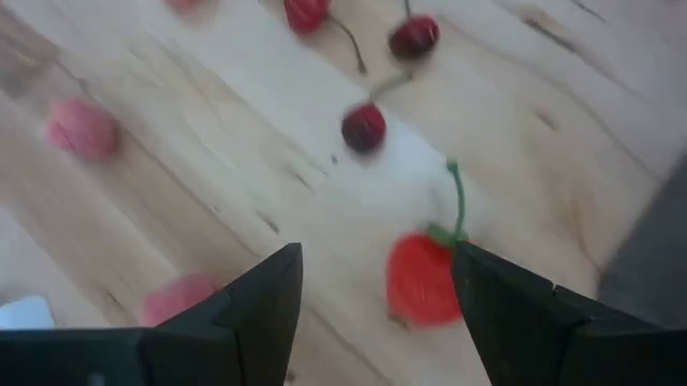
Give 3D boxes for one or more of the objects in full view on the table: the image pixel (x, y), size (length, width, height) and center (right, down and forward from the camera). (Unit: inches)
- red strawberry: [363, 128], [0.8, 0.8, 0.7], [0.4, -1.1, 6.5] in
- red strawberry: [418, 35], [0.9, 0.6, 0.7], [1.3, -2.9, 6.6] in

